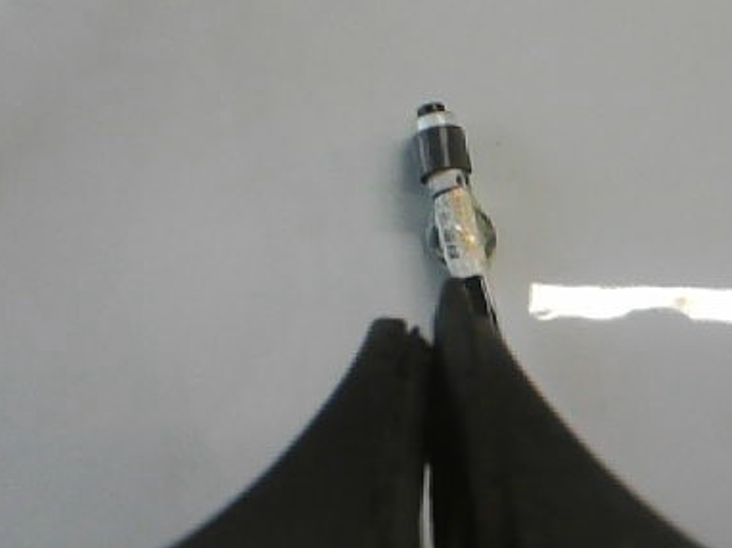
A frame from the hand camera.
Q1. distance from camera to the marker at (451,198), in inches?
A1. approx. 16 in

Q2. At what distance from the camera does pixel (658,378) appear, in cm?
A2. approx. 41 cm

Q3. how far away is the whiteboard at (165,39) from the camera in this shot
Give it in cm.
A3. approx. 45 cm

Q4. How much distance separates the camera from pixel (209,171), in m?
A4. approx. 0.44 m

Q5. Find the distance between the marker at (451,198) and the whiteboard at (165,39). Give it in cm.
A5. approx. 16 cm

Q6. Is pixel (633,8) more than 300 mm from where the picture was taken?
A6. yes

